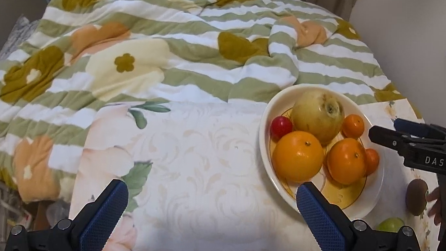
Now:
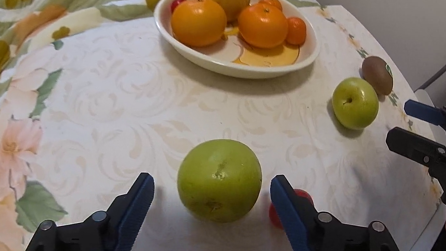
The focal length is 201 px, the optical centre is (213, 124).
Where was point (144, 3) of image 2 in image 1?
[216, 47]
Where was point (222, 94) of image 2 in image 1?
[302, 227]
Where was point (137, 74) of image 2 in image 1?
[236, 198]
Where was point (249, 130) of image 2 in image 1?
out of view
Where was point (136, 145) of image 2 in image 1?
out of view
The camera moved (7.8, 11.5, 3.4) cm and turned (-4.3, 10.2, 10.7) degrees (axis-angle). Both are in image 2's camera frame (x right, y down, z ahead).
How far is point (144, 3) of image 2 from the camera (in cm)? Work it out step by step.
In image 1: (216, 47)
Lens distortion: too large to triangulate
Estimated depth ≈ 53.4 cm
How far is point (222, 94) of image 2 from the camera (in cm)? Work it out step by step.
In image 1: (302, 227)
Lens distortion: too large to triangulate
Estimated depth ≈ 18.8 cm
